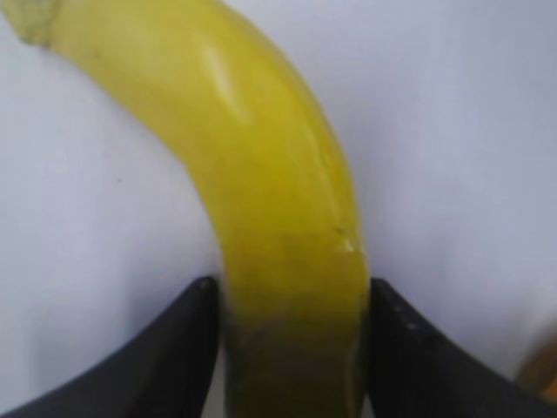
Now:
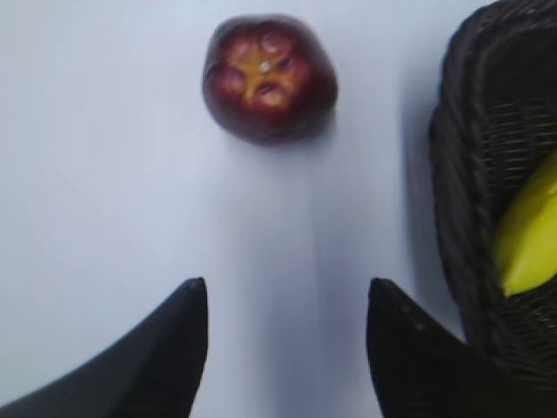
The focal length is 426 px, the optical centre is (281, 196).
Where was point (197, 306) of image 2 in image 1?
on the gripper
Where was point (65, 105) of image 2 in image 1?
out of view
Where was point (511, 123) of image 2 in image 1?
out of view
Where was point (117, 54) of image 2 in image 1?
out of view
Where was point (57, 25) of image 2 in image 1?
out of view
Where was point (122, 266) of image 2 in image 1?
out of view
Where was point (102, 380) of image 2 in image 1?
on the gripper
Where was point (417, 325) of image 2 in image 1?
on the gripper
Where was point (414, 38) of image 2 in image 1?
out of view
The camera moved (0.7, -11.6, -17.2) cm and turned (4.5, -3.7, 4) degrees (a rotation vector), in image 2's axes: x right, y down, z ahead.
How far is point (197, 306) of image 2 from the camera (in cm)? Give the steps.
Same point in image 1: it moves with the camera, so can't triangulate
Depth ≈ 10.3 cm
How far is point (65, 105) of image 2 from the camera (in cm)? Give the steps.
Same point in image 1: out of view, so can't triangulate
Depth ≈ 26.2 cm
